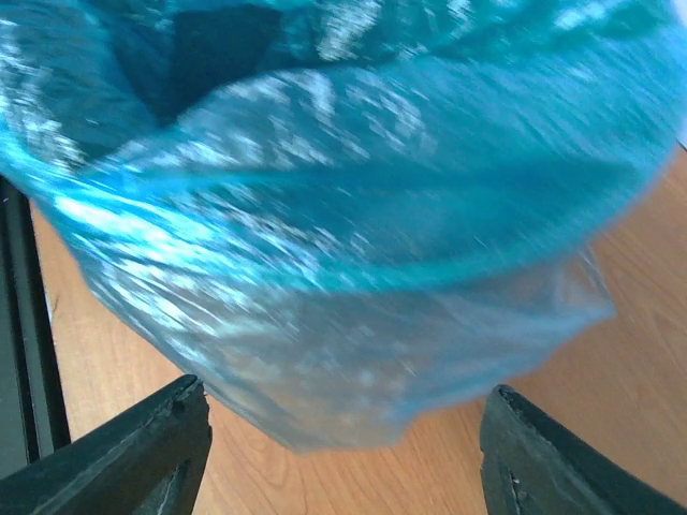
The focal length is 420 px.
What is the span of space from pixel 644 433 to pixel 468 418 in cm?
14.9

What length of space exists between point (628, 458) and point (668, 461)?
1.26 inches

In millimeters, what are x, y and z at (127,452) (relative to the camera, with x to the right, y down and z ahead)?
(-32, 29, 61)

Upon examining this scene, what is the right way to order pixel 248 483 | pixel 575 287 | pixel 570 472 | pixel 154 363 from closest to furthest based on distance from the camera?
pixel 570 472 < pixel 248 483 < pixel 154 363 < pixel 575 287

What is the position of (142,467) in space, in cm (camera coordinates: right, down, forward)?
(-3.2, 3.3, 6.5)

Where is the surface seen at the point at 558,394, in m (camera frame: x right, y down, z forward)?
(0.185, 0.119, 0.357)

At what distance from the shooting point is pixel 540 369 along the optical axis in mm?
366

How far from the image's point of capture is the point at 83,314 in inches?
14.33

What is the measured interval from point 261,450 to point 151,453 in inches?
11.18

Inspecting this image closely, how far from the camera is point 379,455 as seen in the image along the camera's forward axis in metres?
0.326

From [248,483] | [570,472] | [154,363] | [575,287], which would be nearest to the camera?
[570,472]

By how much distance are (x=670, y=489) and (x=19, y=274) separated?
1.903ft

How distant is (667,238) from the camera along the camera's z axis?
1.435 feet

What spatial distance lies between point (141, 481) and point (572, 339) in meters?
0.399

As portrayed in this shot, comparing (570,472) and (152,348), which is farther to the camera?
(152,348)

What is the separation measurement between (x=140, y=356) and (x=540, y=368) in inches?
13.57

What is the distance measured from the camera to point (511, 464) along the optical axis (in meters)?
0.075

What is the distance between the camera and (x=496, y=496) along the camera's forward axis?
0.083 meters

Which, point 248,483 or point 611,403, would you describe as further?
point 611,403

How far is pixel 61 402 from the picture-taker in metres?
0.332

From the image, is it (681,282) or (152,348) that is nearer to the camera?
(152,348)

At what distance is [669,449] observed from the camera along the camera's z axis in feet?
1.122

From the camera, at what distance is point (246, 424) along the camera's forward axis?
332 millimetres
